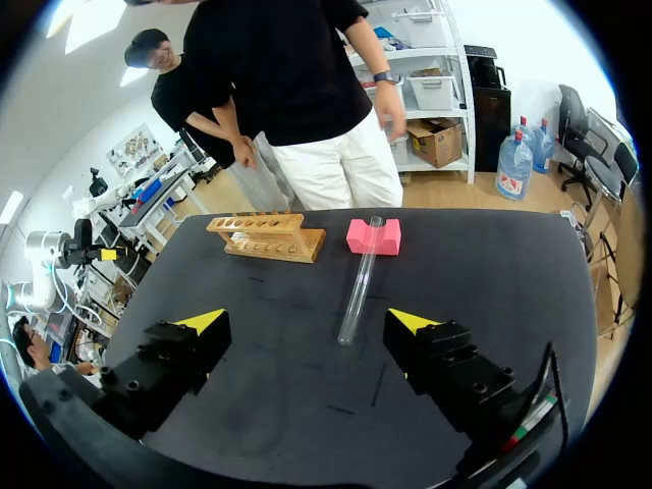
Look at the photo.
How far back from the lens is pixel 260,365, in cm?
27.2cm.

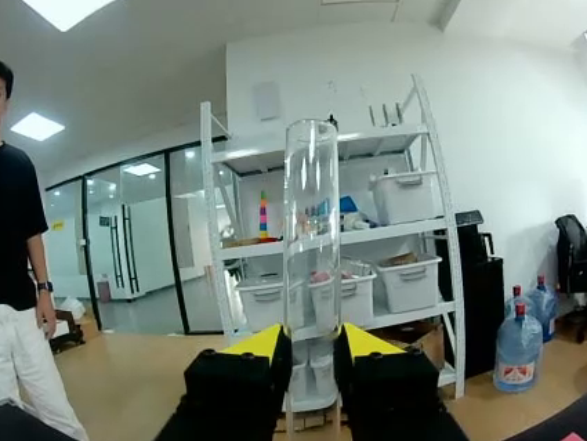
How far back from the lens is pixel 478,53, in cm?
166.7cm.

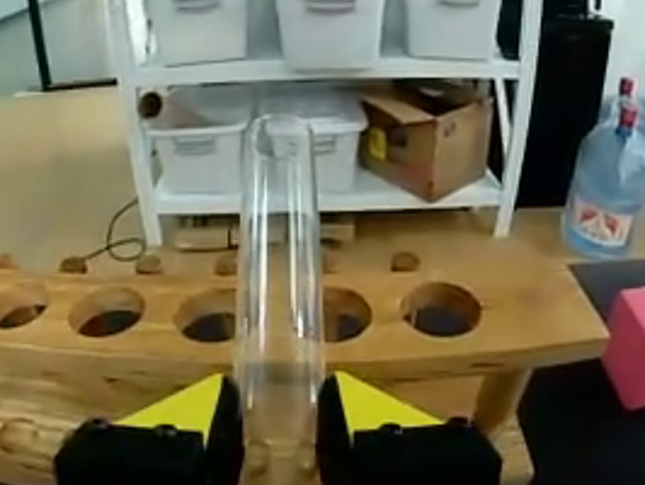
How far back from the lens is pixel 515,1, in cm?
141.5cm.

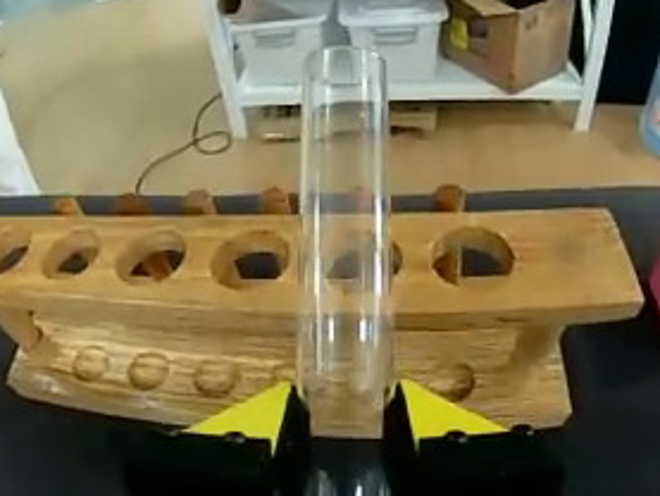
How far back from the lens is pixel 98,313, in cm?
13.9cm.

